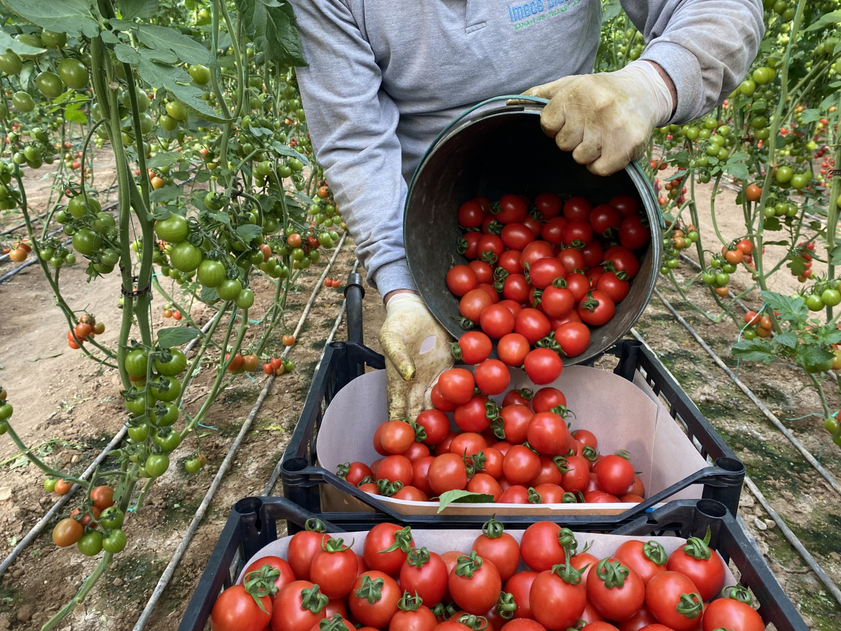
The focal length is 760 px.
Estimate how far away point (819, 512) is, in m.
0.989
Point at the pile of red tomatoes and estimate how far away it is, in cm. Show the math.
Pixel: (494, 447)
Opposite edges: (342, 465), (633, 465)
Span in pixels = 633 - 342 = 291 px
Actual span: about 29.0 cm
Depth = focal length * actual span / span in pixels = 760 * 29.0 / 291 = 75.7 cm
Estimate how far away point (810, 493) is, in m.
1.024
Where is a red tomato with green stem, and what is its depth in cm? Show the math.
Pixel: (474, 584)
Opposite edges: (471, 551), (480, 615)
Span in pixels = sqrt((480 - 471)^2 + (615 - 551)^2) = 65 px
Actual span: about 4.8 cm
Depth = focal length * actual span / span in pixels = 760 * 4.8 / 65 = 56.1 cm
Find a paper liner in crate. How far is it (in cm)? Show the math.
Pixel: (469, 535)
Opposite edges: (254, 555), (732, 572)
Span in pixels = sqrt((732 - 254)^2 + (572 - 555)^2) = 478 px
Actual span: about 38.8 cm
Depth = focal length * actual span / span in pixels = 760 * 38.8 / 478 = 61.7 cm
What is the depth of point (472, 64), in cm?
87.0
